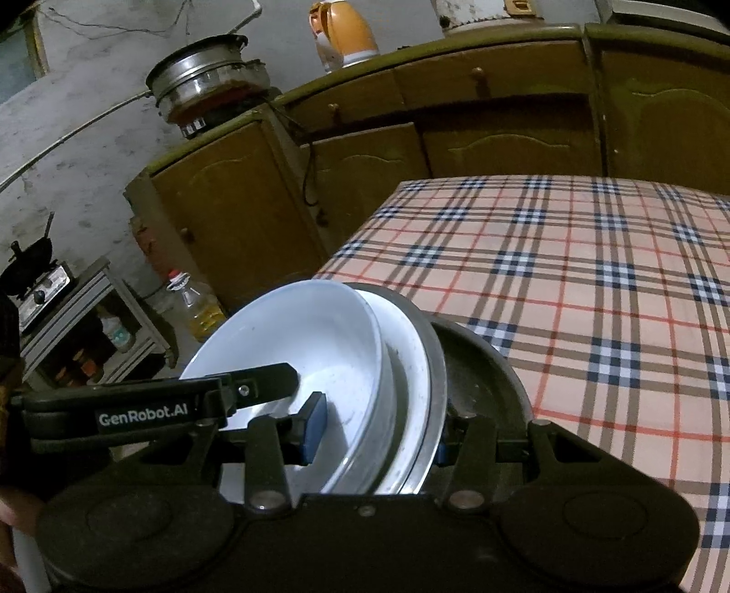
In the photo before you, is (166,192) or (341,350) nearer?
(341,350)

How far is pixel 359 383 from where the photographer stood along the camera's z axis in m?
0.142

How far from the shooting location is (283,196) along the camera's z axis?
0.938 meters

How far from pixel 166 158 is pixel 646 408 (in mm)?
1143

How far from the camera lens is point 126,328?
110.3cm

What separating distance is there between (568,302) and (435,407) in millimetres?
209

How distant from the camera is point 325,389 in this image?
0.150m

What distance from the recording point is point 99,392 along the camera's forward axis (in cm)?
8.5

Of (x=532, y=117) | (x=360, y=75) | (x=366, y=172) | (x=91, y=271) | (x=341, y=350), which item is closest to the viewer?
(x=341, y=350)

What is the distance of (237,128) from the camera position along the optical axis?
79.8 centimetres

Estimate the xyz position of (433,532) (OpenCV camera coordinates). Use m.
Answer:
(0.011, 0.036, 0.048)

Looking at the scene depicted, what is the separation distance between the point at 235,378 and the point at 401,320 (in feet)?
0.229

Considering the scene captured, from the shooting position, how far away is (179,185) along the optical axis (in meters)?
0.851

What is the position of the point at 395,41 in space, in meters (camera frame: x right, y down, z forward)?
(0.101, -0.966, 0.887)

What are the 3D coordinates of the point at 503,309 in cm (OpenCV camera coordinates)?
(11.4, -0.9, 26.8)

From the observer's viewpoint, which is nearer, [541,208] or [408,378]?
[408,378]

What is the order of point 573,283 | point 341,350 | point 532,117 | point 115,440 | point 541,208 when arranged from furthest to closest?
1. point 532,117
2. point 541,208
3. point 573,283
4. point 341,350
5. point 115,440

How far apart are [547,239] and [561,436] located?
0.301m

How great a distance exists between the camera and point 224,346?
0.161 metres

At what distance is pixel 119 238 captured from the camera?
1445 mm

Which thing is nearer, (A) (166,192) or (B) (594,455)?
(B) (594,455)

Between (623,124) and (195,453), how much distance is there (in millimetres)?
695

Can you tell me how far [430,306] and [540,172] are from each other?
1.560ft
